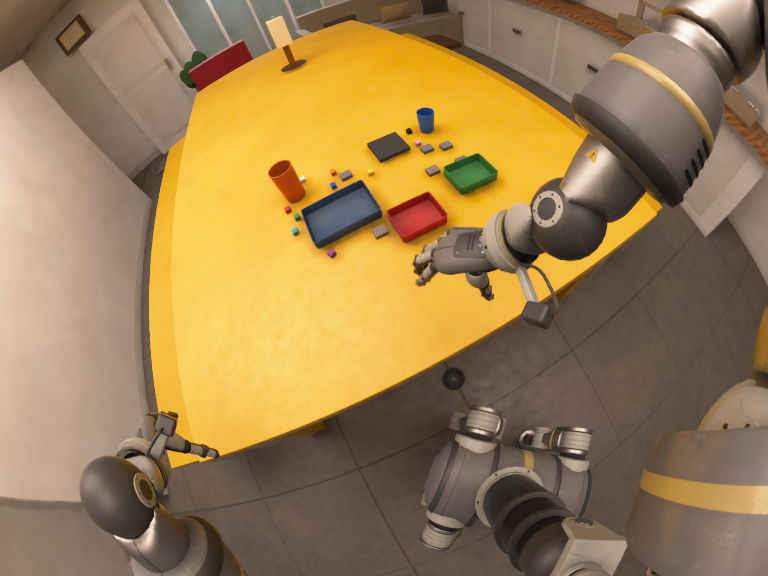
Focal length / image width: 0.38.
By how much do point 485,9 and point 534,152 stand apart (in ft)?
9.67

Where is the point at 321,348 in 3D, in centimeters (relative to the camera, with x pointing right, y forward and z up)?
(-14.5, 65.3, -14.1)

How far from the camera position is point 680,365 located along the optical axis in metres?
1.00

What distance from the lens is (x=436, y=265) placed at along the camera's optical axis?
330mm

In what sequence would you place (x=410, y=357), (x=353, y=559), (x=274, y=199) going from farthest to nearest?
1. (x=353, y=559)
2. (x=274, y=199)
3. (x=410, y=357)

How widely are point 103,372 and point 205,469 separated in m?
0.97

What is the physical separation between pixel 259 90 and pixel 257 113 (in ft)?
1.18

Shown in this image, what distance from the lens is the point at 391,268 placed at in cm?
70.3

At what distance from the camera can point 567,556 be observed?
19.1 cm

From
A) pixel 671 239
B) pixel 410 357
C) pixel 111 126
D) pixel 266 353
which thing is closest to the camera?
pixel 410 357

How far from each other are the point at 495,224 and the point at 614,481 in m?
1.61

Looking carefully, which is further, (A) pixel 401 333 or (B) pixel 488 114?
(B) pixel 488 114

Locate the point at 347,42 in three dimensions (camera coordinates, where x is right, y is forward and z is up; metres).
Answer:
(-0.253, 1.490, 1.705)

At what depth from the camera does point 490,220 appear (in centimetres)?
26.7

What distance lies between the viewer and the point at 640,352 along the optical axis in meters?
1.11

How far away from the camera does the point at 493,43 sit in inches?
90.40

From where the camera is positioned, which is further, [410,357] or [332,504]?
[332,504]

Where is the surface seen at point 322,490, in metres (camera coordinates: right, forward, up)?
(-0.305, 1.170, -1.005)

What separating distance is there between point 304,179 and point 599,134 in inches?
34.75

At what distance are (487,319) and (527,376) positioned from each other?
0.85m

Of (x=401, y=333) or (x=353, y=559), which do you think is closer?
(x=401, y=333)

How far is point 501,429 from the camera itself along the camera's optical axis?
0.79 m

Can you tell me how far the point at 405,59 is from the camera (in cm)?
119.8
